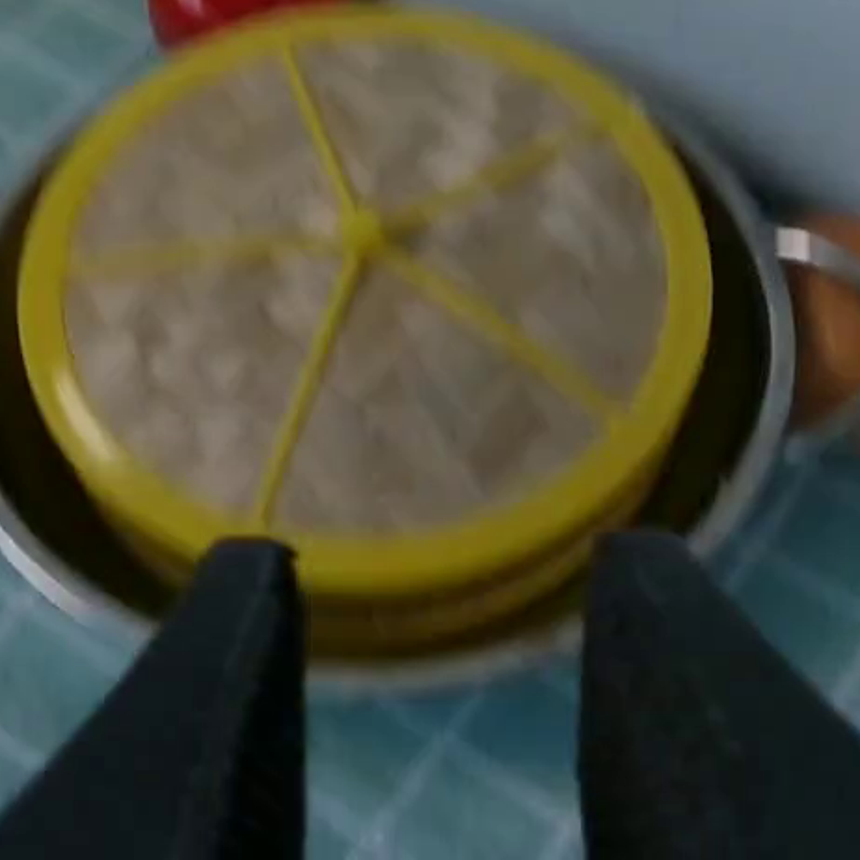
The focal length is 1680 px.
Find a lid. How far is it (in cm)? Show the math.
Location: (371, 289)
Endpoints: (19, 299), (710, 299)
Span in pixels = 710 - 19 = 691 px
Actual span: about 20.7 cm
Distance = focal length * actual span / span in pixels = 1680 * 20.7 / 691 = 50.3 cm
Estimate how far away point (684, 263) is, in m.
0.51
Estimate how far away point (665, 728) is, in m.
0.09
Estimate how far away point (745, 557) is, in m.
0.55
